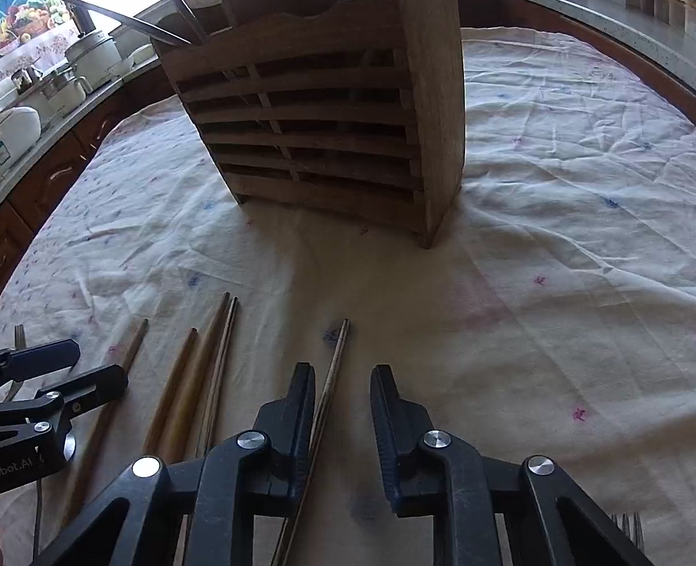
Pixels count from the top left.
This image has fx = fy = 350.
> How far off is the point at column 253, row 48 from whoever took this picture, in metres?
About 0.119 metres.
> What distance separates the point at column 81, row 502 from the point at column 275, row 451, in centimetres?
About 14.6 centimetres.
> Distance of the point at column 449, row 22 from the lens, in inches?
The camera is 4.4 inches from the point at column 449, row 22.
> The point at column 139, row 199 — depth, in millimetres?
Somewhere near 281 millimetres.
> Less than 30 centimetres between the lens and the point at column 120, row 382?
yes
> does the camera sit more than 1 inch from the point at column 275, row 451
yes
